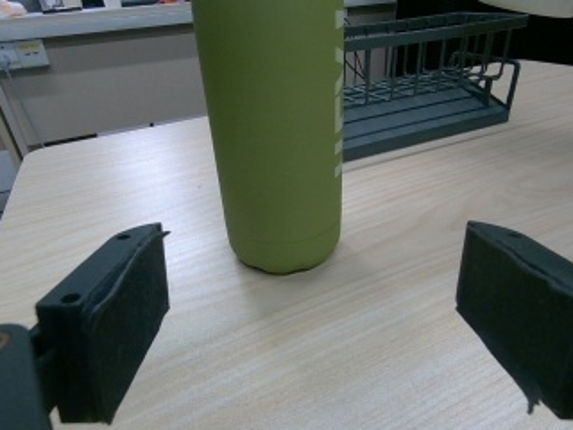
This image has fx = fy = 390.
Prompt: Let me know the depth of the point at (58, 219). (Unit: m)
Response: 0.306 m

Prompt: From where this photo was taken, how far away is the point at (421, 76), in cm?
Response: 45.9 cm

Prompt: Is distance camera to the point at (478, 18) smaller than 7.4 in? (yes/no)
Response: No

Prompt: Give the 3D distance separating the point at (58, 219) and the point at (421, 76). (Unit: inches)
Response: 16.1 in

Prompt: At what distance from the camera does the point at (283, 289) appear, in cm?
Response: 21.9 cm

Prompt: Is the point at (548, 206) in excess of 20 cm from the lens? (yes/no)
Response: Yes

